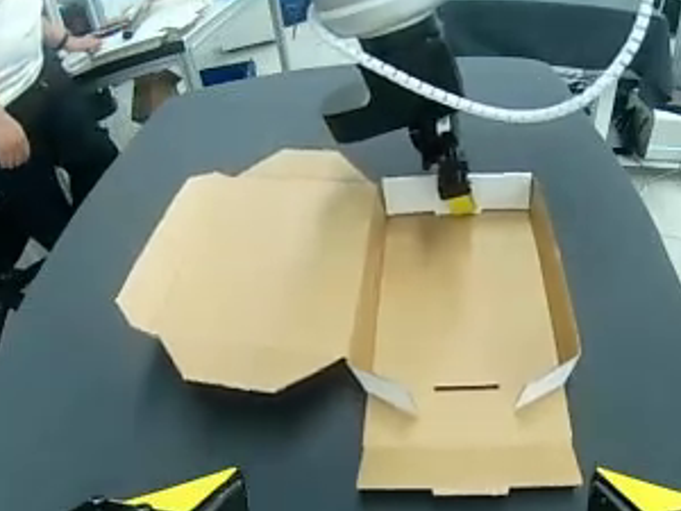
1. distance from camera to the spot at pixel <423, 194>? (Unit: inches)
17.4
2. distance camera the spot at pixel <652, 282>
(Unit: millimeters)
349
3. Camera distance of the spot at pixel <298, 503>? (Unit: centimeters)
27.7
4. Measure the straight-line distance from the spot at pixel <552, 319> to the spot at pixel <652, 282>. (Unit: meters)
0.110
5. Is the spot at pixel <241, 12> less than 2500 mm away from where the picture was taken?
yes
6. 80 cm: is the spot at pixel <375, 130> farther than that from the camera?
no
